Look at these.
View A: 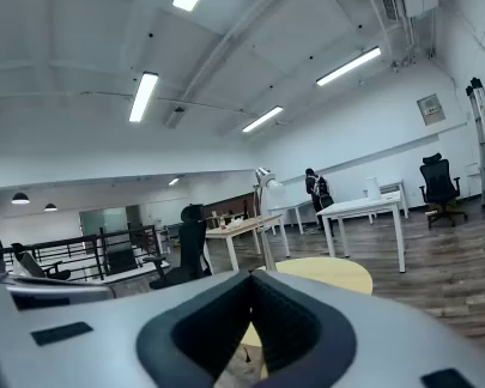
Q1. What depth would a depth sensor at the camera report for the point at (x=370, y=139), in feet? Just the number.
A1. 11.2

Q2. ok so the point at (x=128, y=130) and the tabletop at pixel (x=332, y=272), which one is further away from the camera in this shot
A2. point at (x=128, y=130)

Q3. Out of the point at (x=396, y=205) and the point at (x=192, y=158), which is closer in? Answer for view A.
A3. point at (x=396, y=205)

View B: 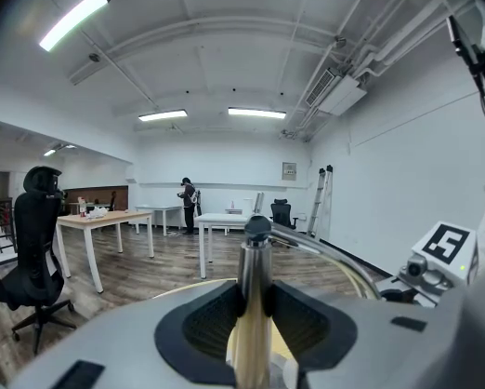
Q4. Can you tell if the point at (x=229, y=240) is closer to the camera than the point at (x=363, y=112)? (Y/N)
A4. N.

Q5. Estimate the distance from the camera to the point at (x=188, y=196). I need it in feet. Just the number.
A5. 12.1

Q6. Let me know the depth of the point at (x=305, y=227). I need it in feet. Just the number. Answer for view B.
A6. 13.0

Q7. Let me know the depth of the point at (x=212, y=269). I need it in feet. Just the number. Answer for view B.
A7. 5.9

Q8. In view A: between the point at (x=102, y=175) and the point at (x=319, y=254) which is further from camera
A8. point at (x=102, y=175)

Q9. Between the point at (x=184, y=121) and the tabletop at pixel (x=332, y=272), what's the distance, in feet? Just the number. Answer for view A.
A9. 15.7

